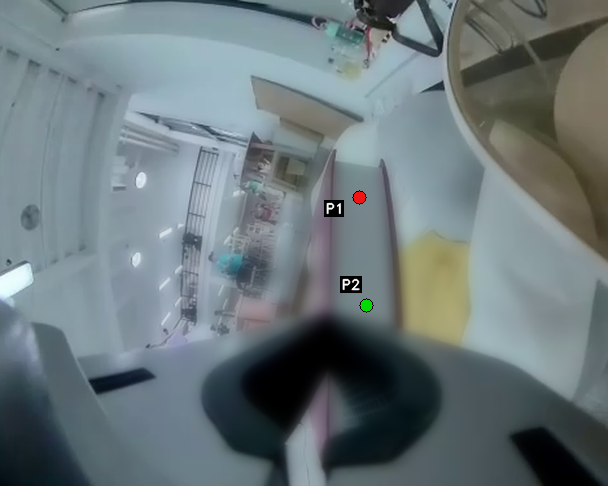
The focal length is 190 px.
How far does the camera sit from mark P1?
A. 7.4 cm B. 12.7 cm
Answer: B.
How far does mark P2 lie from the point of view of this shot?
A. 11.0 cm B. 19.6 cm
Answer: A.
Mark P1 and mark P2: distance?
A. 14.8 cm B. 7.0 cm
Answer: B.
